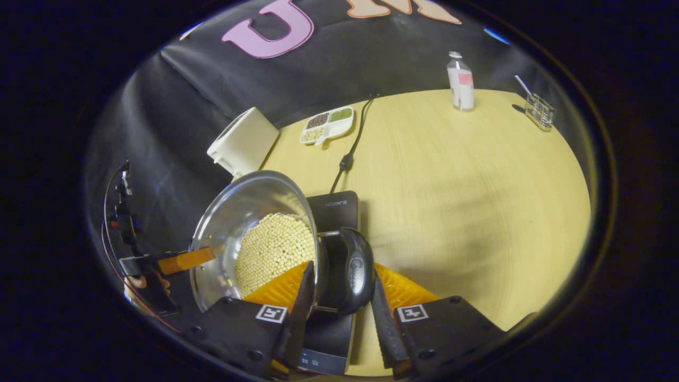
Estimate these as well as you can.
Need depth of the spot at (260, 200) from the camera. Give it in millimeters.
~231 mm
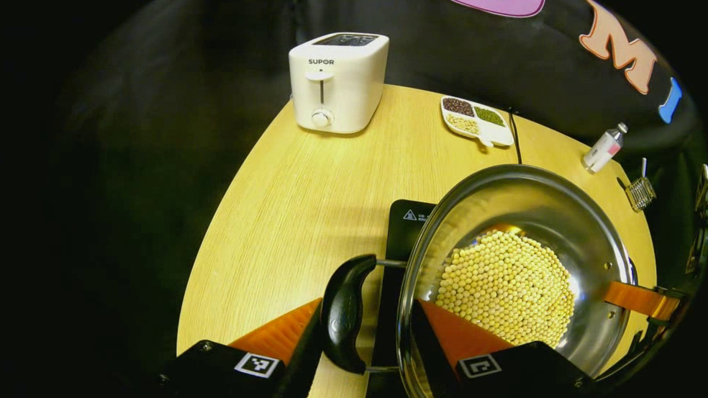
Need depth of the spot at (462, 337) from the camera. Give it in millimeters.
~83 mm
